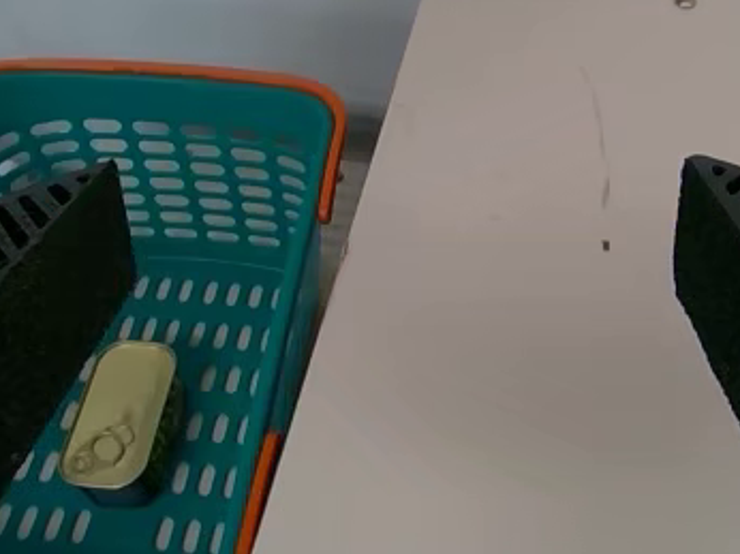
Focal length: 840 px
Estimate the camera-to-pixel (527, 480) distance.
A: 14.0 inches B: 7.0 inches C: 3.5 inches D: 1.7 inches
A
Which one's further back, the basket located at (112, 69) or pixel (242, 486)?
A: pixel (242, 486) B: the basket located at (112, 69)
B
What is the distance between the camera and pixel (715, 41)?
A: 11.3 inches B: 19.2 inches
B
